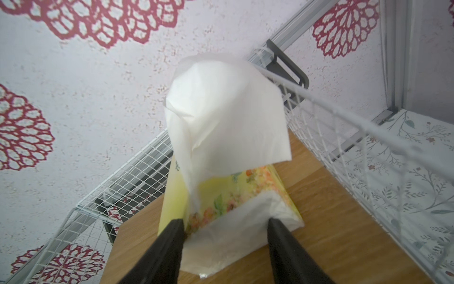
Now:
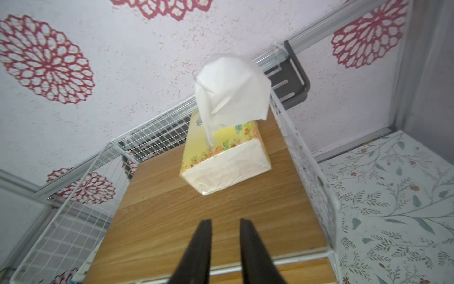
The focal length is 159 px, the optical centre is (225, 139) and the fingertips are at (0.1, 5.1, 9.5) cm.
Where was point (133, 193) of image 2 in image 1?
[110, 278]
